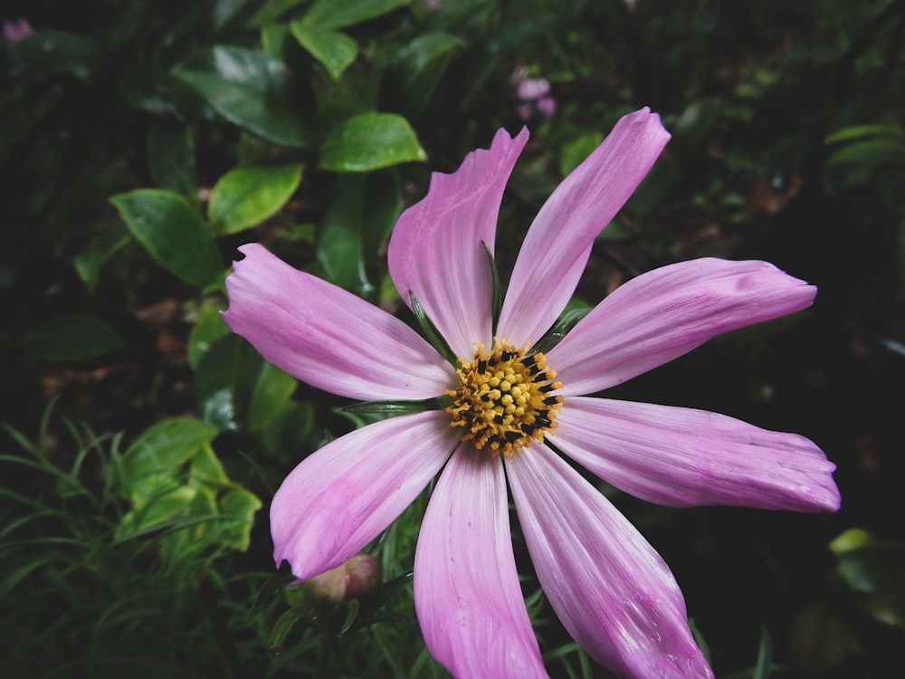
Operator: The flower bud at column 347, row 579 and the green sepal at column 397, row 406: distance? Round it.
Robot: Around 1 inch.
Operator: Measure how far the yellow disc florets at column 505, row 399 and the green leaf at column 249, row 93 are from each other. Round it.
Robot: Straight line: 3 inches.
